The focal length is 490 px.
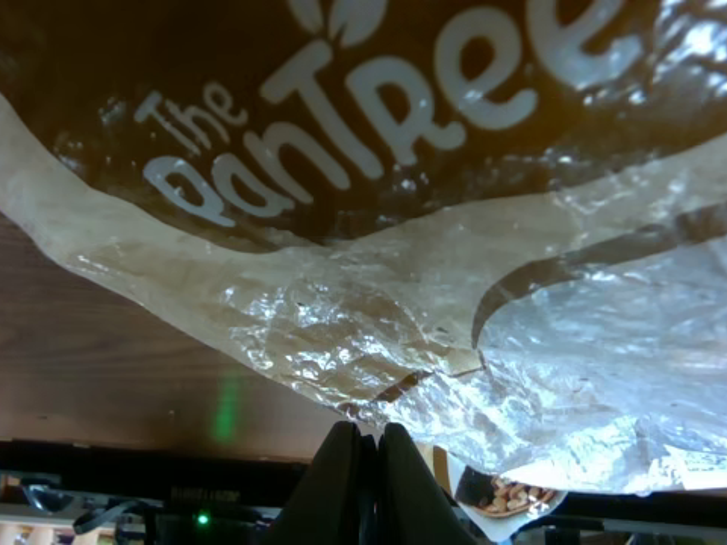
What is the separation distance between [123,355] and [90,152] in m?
0.12

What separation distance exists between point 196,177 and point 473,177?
0.125 ft

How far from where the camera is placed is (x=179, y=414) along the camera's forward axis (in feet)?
0.78

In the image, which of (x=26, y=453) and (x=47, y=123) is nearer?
(x=47, y=123)

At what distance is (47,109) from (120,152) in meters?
0.01

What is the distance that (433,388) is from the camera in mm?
106

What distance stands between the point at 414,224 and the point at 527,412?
6.1 centimetres

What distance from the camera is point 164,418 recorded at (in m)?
0.25

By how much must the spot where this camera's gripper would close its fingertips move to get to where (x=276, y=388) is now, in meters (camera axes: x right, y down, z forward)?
(-0.033, 0.011, 0.095)

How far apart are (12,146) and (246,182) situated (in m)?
0.03

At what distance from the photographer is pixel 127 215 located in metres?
0.08

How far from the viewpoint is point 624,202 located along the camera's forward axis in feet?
0.21

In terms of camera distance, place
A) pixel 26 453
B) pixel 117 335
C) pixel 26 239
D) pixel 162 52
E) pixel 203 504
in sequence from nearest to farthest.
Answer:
pixel 162 52, pixel 26 239, pixel 117 335, pixel 203 504, pixel 26 453

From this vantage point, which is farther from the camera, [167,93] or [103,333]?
[103,333]

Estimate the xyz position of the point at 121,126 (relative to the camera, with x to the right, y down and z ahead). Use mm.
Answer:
(-32, -19, 64)

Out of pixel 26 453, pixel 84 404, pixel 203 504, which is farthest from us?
pixel 26 453

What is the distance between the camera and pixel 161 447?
1.049ft

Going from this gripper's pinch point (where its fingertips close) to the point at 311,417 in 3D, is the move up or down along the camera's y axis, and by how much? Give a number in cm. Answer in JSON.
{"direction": "down", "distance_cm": 3.2}

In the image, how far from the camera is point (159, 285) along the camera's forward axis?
0.09 meters

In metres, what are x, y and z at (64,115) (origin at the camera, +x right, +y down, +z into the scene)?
(-0.039, -0.021, 0.064)

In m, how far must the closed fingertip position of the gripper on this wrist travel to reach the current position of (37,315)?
0.12

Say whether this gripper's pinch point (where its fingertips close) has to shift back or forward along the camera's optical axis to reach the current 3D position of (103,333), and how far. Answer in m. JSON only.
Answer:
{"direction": "forward", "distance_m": 0.063}

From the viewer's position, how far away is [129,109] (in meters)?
0.06

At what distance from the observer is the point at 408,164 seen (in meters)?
0.06

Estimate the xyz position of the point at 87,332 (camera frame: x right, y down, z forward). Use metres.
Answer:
(-0.089, 0.019, 0.158)

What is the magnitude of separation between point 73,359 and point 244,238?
0.14 meters
